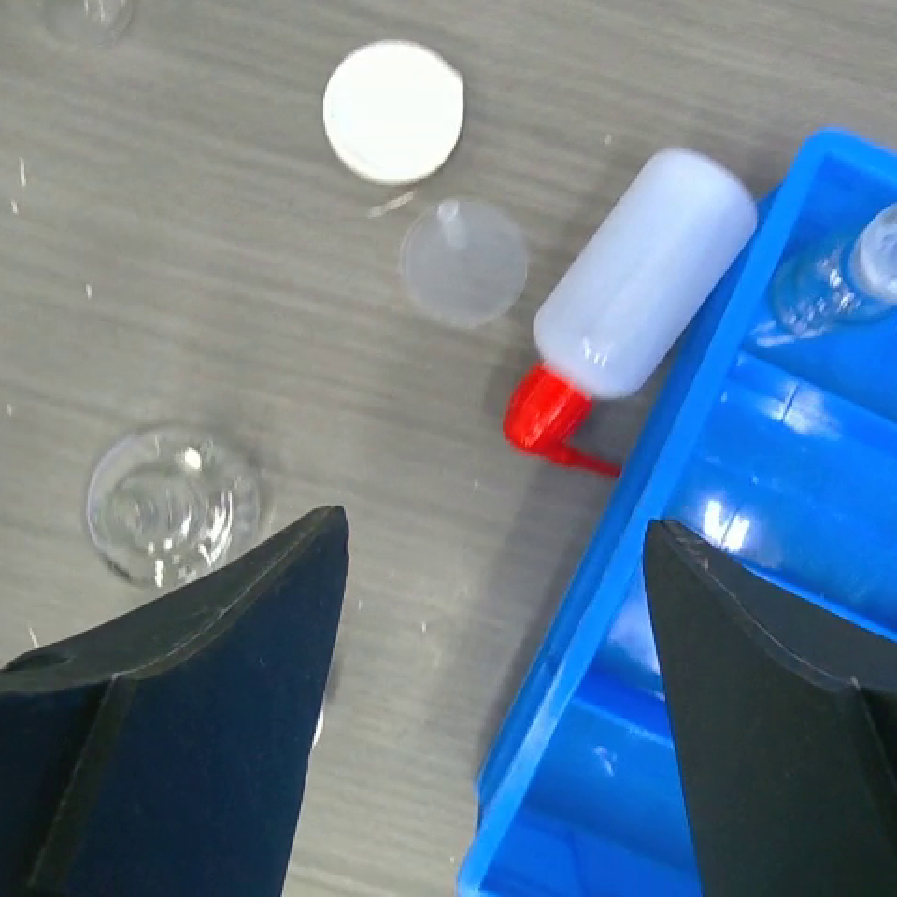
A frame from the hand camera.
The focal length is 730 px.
> To shove the blue divided plastic bin at pixel x=896, y=468 toward the middle of the image, which side of it do you press on, left or right?
right
> Pushing the bottle at pixel x=675, y=232 leftward: does that bring it nearer the image centre?
yes
